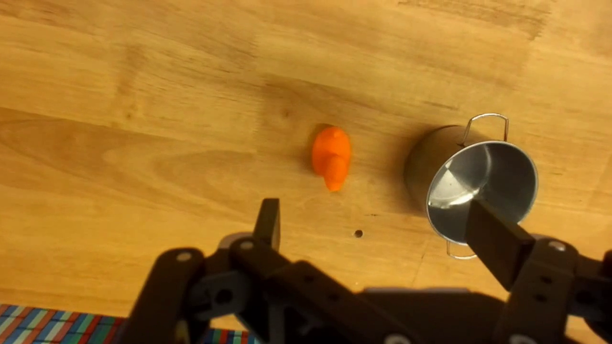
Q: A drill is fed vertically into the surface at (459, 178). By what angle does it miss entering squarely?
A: ~6°
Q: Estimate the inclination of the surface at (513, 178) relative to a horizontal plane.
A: ~75°
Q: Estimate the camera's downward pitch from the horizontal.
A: ~69°
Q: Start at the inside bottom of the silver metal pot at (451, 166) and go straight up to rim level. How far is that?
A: ~6.0 centimeters
